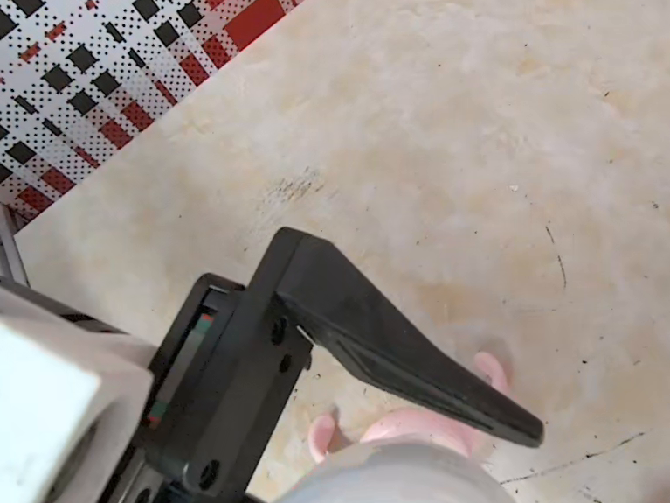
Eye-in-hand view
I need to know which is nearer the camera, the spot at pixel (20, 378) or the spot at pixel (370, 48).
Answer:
the spot at pixel (20, 378)
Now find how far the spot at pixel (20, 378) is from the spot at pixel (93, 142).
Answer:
around 62.7 cm
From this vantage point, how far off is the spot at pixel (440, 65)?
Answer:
around 52.4 cm
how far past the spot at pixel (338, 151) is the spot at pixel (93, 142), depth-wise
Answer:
around 14.4 cm
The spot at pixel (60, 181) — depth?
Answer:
around 67.9 cm
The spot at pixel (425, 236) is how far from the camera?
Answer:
around 45.4 cm
